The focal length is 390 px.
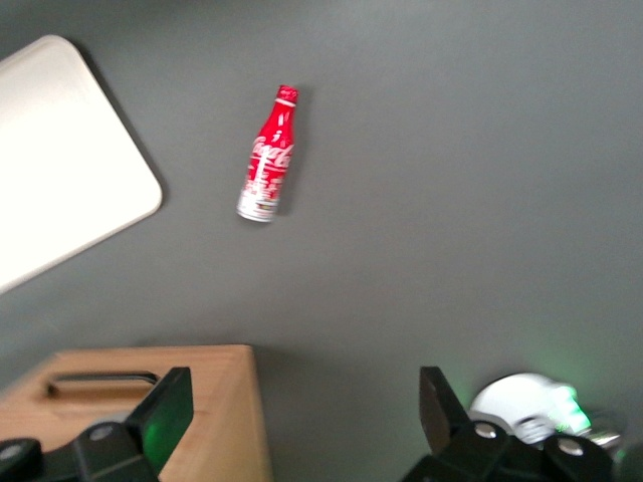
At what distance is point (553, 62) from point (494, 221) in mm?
233

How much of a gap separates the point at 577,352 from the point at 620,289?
12.7cm

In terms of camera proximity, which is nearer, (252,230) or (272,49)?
(272,49)

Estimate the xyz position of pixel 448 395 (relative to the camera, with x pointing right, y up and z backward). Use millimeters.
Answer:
(37, -46, -116)

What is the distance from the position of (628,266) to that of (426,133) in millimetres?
395

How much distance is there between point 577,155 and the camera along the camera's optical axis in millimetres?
567

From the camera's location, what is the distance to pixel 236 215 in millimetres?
597

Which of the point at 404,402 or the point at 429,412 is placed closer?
the point at 429,412

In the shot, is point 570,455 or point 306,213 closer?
point 570,455

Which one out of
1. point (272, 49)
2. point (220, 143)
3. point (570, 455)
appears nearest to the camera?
point (570, 455)

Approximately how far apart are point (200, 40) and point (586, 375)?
0.820 metres

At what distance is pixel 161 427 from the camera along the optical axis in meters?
0.115

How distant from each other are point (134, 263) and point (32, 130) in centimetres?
24.0

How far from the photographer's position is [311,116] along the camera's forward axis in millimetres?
556

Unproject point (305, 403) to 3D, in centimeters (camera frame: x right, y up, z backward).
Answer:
(-3.6, -28.8, -68.8)

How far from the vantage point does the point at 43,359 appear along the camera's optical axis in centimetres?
66.9

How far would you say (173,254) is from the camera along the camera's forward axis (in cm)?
61.4

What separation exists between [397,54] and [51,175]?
1.767 feet

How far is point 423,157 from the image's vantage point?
570mm

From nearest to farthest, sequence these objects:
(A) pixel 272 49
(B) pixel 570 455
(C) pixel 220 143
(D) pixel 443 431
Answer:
(B) pixel 570 455 < (D) pixel 443 431 < (A) pixel 272 49 < (C) pixel 220 143

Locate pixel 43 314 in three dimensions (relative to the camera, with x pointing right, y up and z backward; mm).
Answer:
(-475, -123, -645)

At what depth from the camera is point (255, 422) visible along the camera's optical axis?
65.3 centimetres

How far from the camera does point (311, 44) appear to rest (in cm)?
53.0
